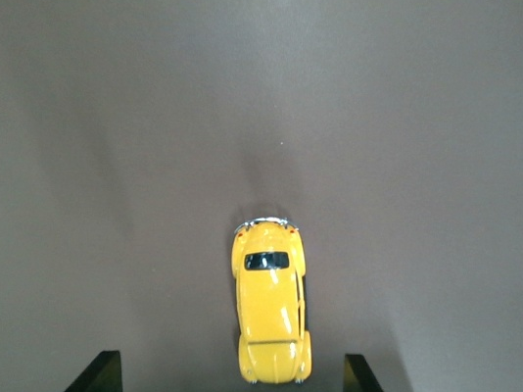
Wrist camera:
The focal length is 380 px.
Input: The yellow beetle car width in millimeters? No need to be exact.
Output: 42
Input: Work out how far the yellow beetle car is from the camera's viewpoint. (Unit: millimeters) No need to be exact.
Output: 228
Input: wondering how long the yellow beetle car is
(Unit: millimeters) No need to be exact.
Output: 104
